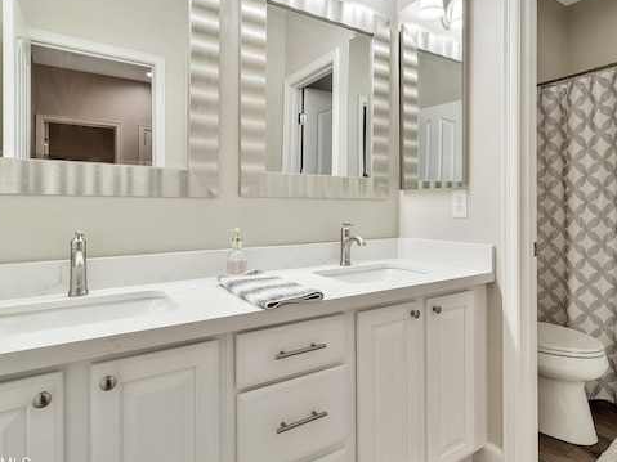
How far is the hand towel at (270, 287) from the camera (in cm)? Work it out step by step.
Edge pixels: (217, 277), (323, 297)
True size ~ 31.2 cm
Size in the image = sqrt((323 - 217)**2 + (297 - 277)**2) = 108 px
Focal length ~ 390 px
Distance from the camera = focal length * true size / size in the image = 390 * 31.2 / 108 = 112.7 cm
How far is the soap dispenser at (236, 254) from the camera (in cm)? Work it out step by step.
Edge pixels: (236, 227), (236, 274)
True size ~ 17.4 cm
Size in the image = 274 - 227 = 47 px
Distance from the camera = focal length * true size / size in the image = 390 * 17.4 / 47 = 144.4 cm
